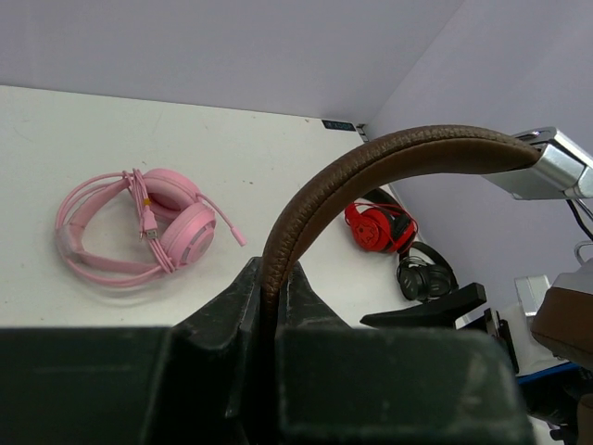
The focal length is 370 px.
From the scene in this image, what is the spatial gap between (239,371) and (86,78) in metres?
0.761

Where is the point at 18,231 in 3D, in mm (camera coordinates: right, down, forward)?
(-382, 7, 506)

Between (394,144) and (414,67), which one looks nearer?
(394,144)

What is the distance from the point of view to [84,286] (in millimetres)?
505

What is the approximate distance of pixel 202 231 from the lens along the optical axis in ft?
1.737

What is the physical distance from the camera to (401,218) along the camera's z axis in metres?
0.757

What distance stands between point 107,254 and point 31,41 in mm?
372

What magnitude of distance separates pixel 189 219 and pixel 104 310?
0.171 meters

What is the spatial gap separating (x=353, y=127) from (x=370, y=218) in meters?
0.397

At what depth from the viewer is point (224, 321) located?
3.29 inches

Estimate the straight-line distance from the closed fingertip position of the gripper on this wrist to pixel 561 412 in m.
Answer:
0.354

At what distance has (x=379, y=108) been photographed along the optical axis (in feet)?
3.402

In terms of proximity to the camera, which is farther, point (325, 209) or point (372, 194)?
point (372, 194)

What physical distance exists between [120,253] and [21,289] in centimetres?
13.0

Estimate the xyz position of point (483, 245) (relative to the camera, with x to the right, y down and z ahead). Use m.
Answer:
(0.434, 0.043, 0.811)

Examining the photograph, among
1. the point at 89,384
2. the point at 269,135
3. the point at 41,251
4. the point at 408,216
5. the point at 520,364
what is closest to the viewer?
the point at 89,384

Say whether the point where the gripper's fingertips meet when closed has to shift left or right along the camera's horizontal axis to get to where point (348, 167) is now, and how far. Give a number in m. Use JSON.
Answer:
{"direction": "right", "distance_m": 0.023}

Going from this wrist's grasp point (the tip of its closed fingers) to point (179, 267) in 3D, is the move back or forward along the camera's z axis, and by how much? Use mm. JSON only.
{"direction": "forward", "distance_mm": 399}

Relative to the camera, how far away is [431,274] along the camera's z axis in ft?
2.387

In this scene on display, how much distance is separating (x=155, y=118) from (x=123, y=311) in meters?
0.403

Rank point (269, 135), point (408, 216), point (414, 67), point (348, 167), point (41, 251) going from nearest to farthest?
1. point (348, 167)
2. point (41, 251)
3. point (408, 216)
4. point (269, 135)
5. point (414, 67)

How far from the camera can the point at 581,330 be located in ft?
0.493

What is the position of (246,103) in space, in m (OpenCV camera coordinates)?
(-0.100, -0.287, 0.851)

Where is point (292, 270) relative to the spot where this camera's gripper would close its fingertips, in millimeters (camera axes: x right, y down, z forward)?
(6, -2, -25)

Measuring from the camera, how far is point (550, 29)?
0.676 meters

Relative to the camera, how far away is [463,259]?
854 millimetres

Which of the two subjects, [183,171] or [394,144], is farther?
[183,171]
